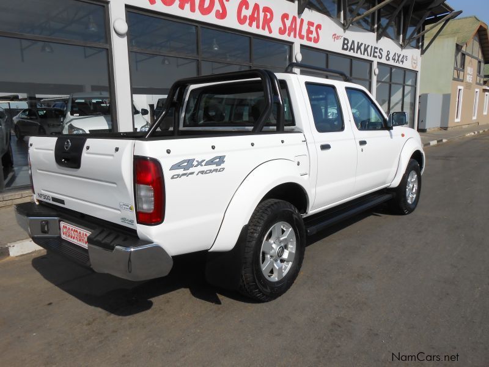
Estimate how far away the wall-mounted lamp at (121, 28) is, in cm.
661.3
